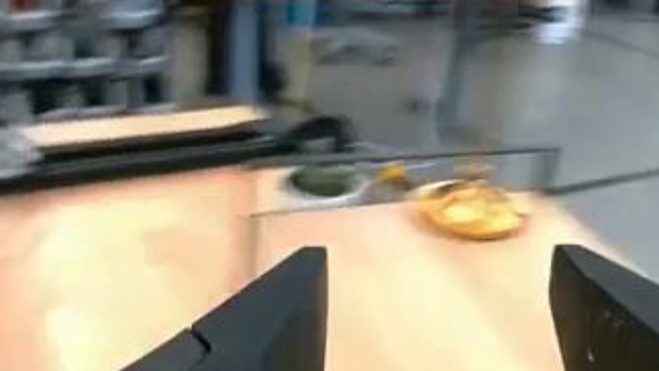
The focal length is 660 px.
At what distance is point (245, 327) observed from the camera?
7.6 centimetres

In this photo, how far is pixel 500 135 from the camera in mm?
3226

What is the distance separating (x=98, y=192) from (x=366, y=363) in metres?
0.500

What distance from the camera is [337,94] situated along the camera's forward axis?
12.193 ft

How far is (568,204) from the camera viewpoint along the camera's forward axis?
8.693 feet

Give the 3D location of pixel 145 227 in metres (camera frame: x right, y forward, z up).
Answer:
(-0.175, 0.648, -0.039)

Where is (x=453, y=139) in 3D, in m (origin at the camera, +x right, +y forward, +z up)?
(0.606, 3.158, 0.223)

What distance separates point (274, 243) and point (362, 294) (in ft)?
0.204

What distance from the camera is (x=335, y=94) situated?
3.713 metres

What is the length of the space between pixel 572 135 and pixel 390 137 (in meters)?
0.947

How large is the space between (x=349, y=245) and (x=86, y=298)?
0.912 feet

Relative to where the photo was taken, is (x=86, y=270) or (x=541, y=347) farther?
(x=86, y=270)

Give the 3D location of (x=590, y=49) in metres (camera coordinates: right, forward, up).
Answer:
(1.999, 4.874, 1.037)

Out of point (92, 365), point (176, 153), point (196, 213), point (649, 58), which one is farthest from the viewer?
point (649, 58)

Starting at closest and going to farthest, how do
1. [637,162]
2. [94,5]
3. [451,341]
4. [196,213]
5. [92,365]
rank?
[451,341]
[92,365]
[196,213]
[94,5]
[637,162]

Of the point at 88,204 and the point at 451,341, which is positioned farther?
the point at 88,204

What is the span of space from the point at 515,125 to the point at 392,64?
3.978 feet

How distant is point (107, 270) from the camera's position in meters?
0.581

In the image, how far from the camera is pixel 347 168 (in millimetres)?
616

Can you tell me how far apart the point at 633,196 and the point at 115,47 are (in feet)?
7.023

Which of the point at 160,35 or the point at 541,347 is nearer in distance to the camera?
the point at 541,347

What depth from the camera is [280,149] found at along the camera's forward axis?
0.810 metres

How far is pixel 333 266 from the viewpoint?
34.4 cm
